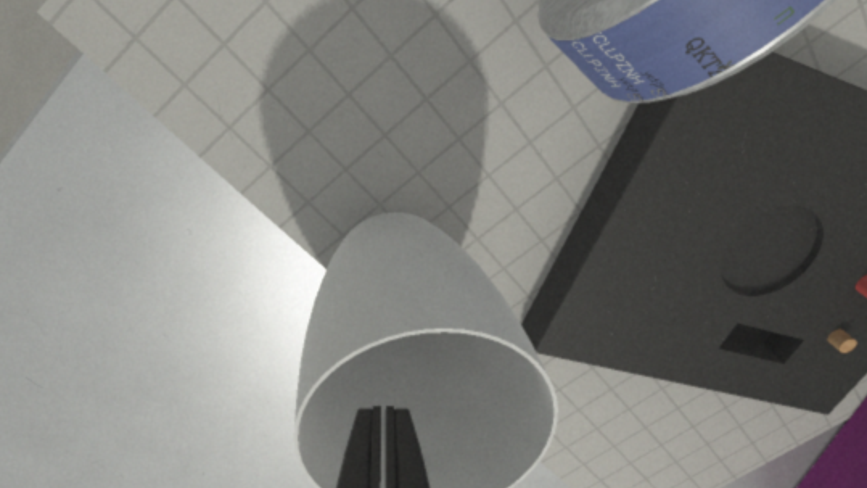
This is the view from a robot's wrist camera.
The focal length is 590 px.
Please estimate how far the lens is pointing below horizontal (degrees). ~60°.
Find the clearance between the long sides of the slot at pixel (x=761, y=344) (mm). ~15 mm.
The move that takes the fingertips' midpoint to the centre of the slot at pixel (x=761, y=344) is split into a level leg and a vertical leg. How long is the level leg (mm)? ~192 mm.
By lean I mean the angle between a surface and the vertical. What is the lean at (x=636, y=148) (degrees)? ~1°.
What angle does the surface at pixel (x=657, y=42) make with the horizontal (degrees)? ~46°.
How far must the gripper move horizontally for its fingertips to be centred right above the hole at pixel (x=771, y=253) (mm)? ~169 mm.
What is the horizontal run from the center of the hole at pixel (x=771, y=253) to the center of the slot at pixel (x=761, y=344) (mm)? ~50 mm.
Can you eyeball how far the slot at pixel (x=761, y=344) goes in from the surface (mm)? ~16 mm.
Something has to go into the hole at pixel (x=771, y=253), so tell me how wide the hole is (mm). ~42 mm.
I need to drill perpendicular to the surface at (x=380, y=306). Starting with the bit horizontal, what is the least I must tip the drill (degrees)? ~2°.
